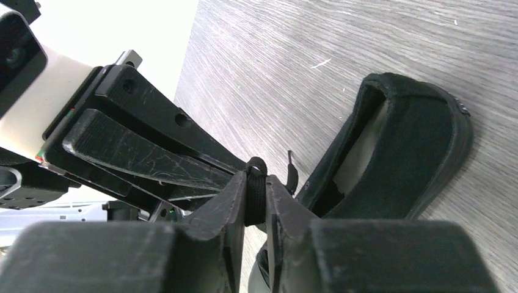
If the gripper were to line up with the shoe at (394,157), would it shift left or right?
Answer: right
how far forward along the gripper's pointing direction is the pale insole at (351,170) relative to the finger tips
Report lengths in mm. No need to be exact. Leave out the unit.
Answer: 9
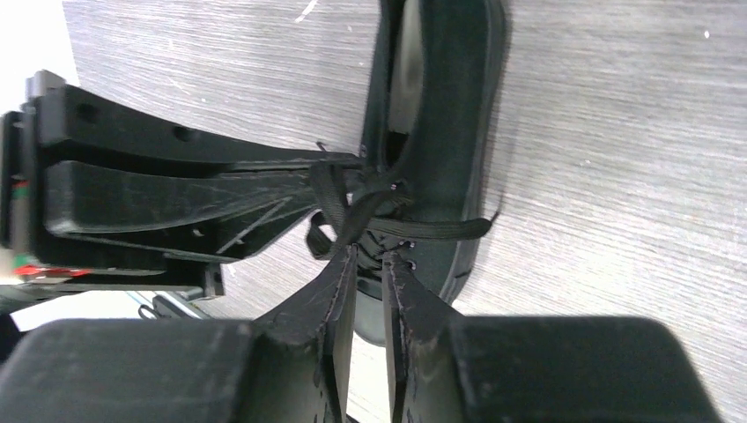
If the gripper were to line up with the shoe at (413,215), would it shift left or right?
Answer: right
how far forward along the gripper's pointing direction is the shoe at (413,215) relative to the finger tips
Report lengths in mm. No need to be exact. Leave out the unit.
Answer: 58
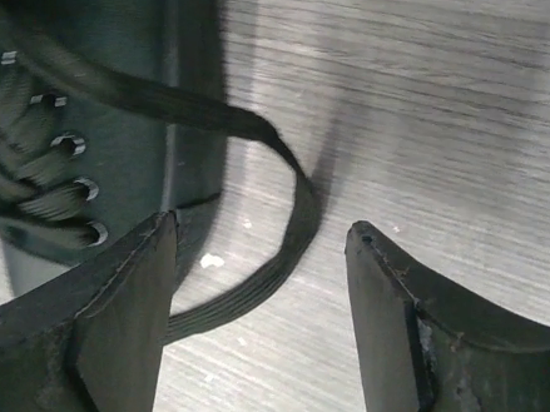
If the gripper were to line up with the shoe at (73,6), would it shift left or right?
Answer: left
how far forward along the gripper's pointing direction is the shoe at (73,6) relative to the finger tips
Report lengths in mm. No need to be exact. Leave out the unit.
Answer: 40
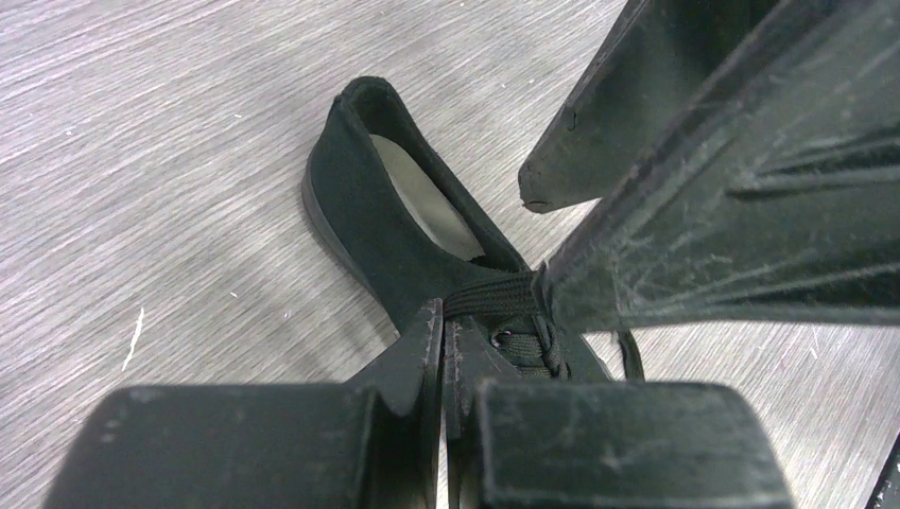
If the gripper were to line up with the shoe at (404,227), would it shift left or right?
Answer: left
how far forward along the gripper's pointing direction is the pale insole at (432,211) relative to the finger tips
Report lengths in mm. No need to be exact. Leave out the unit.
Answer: 59
